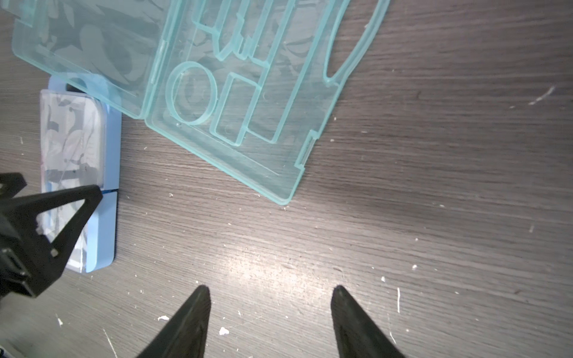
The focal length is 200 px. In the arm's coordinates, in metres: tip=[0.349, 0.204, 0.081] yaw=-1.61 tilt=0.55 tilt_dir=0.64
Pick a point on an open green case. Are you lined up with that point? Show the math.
Open green case: pixel (263, 161)
Spot straight below the gripper: (308, 245)
Error right in the image ≈ -0.037 m
Error up in the image ≈ 0.062 m
Image right, in the arm's axes = (cos(yaw), sin(yaw)) = (cos(-1.61), sin(-1.61)) = (-0.039, -0.999)
Image up, in the arm's axes = (-sin(yaw), cos(yaw)) = (0.999, -0.039)
Move = error right × image right + error up × image up = -0.037 × (-0.039, -0.999) + 0.062 × (0.999, -0.039) = (0.063, 0.035) m
Target = tip + move = (0.349, 0.204) + (0.063, 0.035) = (0.412, 0.239) m
Distance to move = √(0.063² + 0.035²) = 0.072 m
Lined up (within 0.02 m)? 0.072 ≥ 0.02, so no
